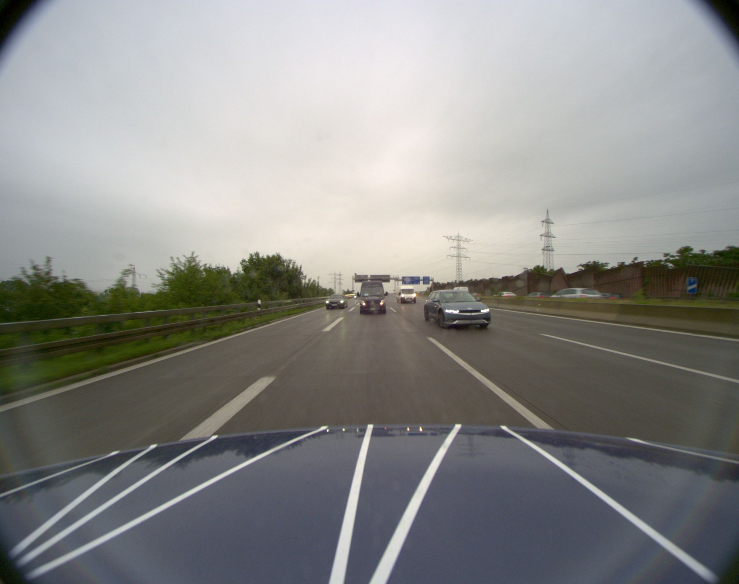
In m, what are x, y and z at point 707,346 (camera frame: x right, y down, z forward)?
(9.06, 1.38, 6.98)

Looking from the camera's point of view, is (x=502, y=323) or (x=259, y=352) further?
(x=502, y=323)

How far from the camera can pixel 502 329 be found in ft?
34.6

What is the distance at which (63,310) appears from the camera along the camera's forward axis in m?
13.1

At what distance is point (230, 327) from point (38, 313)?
9.80 metres

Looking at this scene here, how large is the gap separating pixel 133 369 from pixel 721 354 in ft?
45.7

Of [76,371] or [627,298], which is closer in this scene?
[76,371]

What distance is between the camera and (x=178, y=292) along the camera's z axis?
54.8 ft

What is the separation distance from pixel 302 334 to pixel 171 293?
12.4 meters

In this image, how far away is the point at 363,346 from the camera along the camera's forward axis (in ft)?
26.8

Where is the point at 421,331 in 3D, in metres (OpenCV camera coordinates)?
(2.08, 1.51, 10.71)

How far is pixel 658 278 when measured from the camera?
94.6 feet

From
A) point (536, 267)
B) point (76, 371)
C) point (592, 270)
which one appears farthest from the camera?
point (536, 267)

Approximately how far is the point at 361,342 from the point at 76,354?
6.84 meters

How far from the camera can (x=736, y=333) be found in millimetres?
7425

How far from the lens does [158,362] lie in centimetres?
688

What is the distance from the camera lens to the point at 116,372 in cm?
583

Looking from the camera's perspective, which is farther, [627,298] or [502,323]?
[627,298]

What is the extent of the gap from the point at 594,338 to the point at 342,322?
10657mm

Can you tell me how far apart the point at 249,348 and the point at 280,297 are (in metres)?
19.1

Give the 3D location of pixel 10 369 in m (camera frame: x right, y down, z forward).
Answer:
(-6.22, 1.28, 4.48)

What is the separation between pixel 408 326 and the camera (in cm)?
1242

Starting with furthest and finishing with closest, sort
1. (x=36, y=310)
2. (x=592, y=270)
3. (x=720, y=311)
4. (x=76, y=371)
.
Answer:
(x=592, y=270) → (x=36, y=310) → (x=720, y=311) → (x=76, y=371)
